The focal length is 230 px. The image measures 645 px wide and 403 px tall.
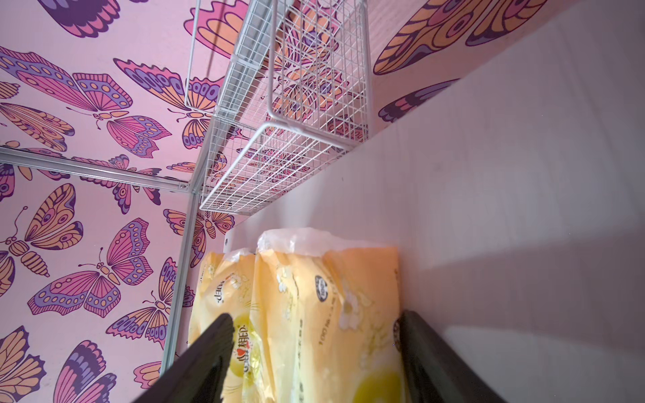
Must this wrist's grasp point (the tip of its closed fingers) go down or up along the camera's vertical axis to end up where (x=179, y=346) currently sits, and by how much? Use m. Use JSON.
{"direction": "down", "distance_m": 0.388}

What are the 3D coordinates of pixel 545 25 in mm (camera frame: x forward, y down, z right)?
(74, -52, 75)

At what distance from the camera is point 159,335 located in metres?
0.69

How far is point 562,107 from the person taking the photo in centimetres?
6.7

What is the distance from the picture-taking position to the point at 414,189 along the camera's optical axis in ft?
0.35

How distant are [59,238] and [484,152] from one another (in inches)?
37.49

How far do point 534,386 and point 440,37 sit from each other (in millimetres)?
336

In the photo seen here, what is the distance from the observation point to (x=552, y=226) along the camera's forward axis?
2.59 inches

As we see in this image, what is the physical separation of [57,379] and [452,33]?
107.6 cm

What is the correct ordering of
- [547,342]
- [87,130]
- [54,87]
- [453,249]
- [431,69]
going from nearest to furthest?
[547,342], [453,249], [431,69], [54,87], [87,130]

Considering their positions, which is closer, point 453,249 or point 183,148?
point 453,249

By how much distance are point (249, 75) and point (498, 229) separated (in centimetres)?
30.4

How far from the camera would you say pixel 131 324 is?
667mm

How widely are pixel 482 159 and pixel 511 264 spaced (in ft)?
0.12

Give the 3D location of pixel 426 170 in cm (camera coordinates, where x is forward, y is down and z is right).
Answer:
(10.2, -1.1, 4.9)

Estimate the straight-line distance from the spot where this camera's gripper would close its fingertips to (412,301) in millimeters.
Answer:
42

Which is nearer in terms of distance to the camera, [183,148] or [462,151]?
[462,151]

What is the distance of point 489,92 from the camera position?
0.279 ft

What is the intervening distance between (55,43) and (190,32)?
0.642 ft

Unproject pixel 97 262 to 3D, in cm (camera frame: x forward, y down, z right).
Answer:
(65.5, 17.7, -63.6)

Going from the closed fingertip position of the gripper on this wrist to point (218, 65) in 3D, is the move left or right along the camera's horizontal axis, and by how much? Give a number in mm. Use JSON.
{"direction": "left", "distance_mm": 148}

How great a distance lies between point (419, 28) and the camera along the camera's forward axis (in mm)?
274

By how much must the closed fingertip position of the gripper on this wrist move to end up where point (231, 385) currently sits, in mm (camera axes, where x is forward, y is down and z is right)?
(65, 74, -61)

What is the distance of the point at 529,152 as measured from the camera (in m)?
0.07

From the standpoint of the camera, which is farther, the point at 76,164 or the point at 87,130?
the point at 76,164

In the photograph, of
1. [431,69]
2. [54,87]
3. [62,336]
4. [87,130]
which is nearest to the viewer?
[431,69]

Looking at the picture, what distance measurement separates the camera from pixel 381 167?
12.5cm
